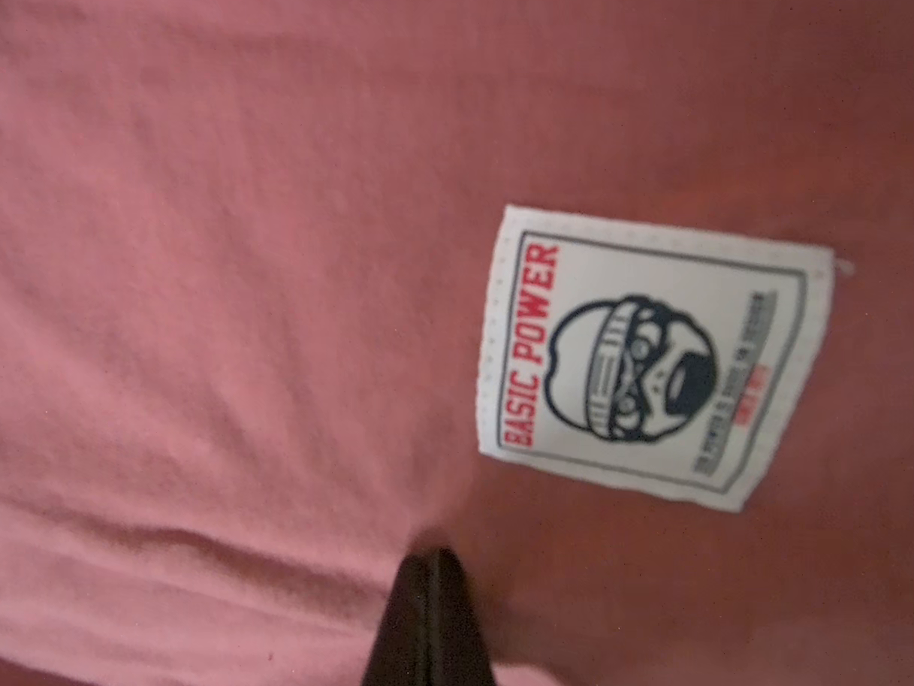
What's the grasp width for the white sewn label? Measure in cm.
4.6
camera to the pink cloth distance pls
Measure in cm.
7.7
